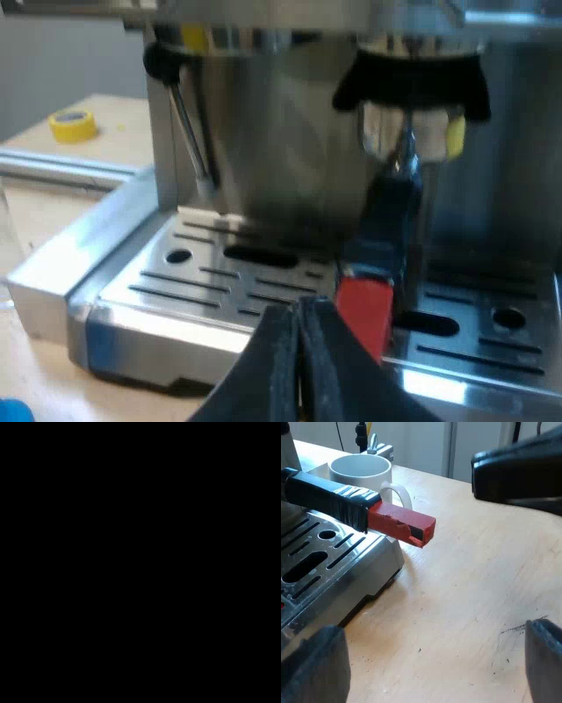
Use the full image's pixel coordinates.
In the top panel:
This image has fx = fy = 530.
the yellow tape roll at (72, 125) z distance from camera	0.692 metres
depth of the holder at (408, 132)	0.276 metres
camera-nearest of the slotted tray at (219, 271) and pixel (158, 181)	the slotted tray at (219, 271)
distance camera to the steam wand at (189, 141)	0.396 metres
depth to pixel (15, 84)	1.002 metres
